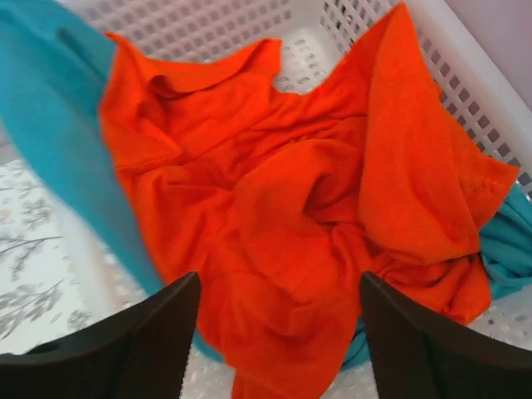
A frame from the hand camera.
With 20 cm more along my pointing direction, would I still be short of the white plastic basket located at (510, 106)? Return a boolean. false
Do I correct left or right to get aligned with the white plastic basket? right
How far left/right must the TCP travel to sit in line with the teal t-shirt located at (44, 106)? left: 14.9 cm
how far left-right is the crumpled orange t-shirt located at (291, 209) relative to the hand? right: 0.7 cm
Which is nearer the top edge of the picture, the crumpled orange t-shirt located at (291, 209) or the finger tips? the crumpled orange t-shirt located at (291, 209)
